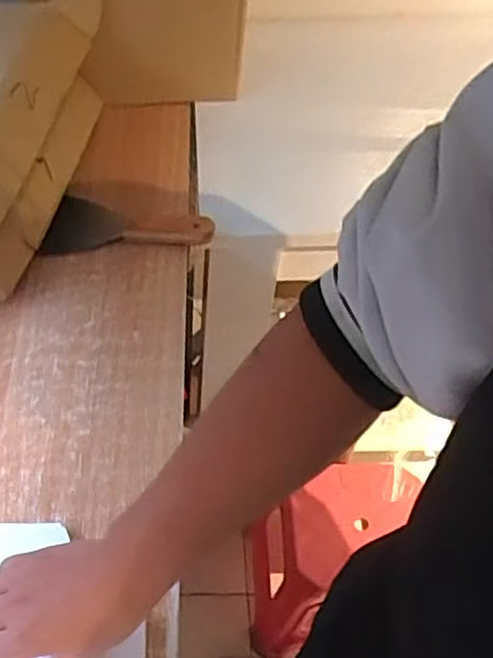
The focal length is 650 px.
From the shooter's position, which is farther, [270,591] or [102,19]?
[270,591]

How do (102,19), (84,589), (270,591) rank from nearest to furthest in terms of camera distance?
(84,589) → (102,19) → (270,591)

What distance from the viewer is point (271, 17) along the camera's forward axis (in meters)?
1.010

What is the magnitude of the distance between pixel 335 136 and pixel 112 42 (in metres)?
0.280

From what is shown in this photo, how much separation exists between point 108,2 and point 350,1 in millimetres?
384

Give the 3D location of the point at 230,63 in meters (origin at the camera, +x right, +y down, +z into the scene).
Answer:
(-0.030, -0.322, 0.937)

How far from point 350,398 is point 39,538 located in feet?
0.898

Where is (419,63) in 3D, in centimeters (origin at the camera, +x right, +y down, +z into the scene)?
(23.3, -35.7, 109.5)

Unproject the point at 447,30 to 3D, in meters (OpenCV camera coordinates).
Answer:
(0.266, -0.393, 1.088)

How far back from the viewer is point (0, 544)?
0.468 meters

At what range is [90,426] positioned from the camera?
56.5cm

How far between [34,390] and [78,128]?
1.277ft

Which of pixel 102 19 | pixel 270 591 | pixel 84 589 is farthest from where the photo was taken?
pixel 270 591

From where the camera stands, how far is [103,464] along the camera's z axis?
540 millimetres

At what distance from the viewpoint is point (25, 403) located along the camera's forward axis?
570 mm

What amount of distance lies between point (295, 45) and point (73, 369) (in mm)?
643

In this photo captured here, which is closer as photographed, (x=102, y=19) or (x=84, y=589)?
(x=84, y=589)

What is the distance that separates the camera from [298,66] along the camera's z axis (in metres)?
1.063

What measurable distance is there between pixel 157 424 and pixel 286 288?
1.072 ft

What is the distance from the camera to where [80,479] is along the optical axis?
0.527 meters

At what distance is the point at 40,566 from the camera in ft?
1.266

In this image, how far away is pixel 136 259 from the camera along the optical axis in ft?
2.314
